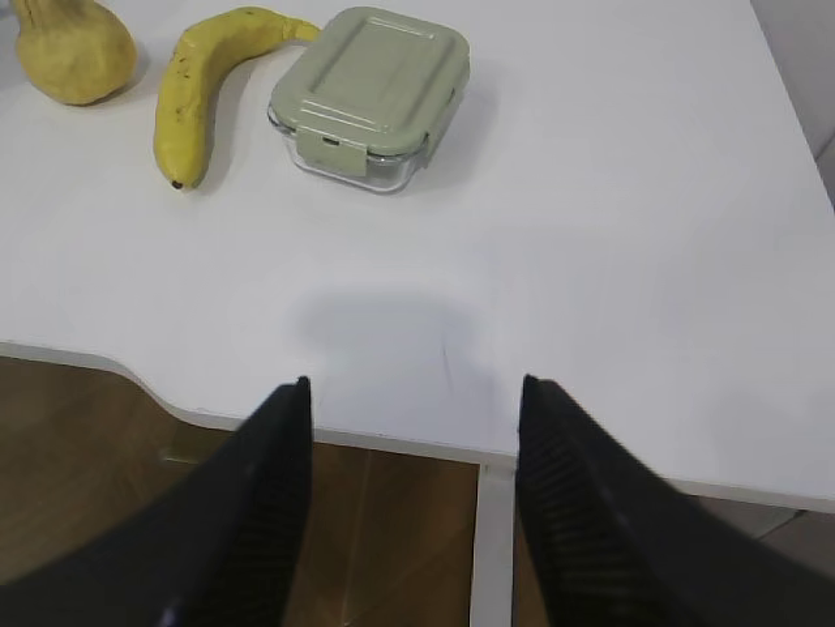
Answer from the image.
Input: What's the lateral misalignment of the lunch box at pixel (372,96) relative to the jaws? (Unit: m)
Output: 0.020 meters to the left.
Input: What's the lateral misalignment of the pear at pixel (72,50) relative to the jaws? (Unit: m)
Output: 0.217 meters to the left.
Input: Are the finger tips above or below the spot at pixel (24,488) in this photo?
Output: Above.
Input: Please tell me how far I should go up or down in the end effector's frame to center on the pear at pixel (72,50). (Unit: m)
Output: 0.041 meters up.
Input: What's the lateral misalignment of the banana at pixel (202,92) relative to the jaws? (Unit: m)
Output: 0.136 meters to the left.
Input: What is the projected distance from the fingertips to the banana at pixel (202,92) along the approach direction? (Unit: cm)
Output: 35.6 centimeters.
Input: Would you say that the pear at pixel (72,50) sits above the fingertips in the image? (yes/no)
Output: Yes.
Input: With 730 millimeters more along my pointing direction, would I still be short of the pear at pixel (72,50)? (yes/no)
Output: No.
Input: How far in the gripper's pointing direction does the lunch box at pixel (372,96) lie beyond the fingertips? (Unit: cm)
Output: 31.6 centimeters.
